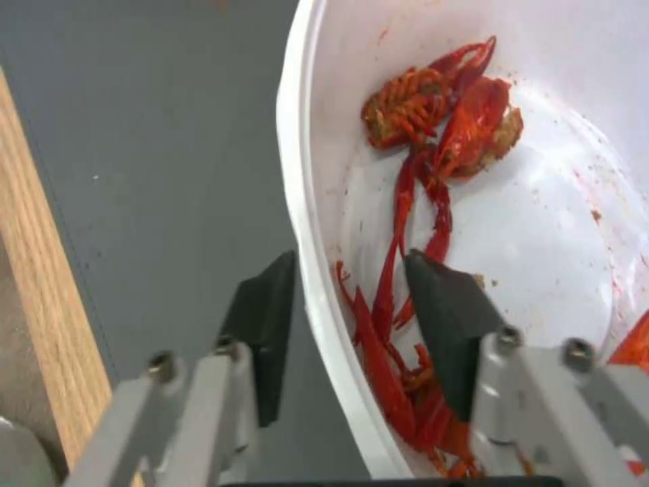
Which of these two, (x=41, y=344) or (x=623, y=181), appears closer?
(x=41, y=344)

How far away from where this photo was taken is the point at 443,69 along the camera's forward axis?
18.1 cm

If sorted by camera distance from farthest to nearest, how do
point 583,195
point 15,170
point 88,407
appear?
1. point 583,195
2. point 15,170
3. point 88,407

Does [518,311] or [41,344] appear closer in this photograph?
[41,344]

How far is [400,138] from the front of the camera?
0.547 ft

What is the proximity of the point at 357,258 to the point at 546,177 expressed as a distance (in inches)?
4.65

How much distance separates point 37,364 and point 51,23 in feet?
0.49

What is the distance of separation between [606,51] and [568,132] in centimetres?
3.4

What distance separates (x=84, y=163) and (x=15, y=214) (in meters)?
0.03

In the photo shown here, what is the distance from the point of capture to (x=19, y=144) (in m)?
0.16

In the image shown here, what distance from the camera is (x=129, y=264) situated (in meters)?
0.15

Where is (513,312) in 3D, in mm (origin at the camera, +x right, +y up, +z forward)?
(93, -25, 162)

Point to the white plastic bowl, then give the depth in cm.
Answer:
[540,222], 17.5 cm

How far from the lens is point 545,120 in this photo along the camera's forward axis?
0.614 ft

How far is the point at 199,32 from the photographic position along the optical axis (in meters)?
0.20

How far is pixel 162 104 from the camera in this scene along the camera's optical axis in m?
0.18

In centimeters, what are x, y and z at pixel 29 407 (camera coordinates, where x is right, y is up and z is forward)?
(-12.1, -5.0, 13.3)

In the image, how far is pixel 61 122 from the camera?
0.17 m
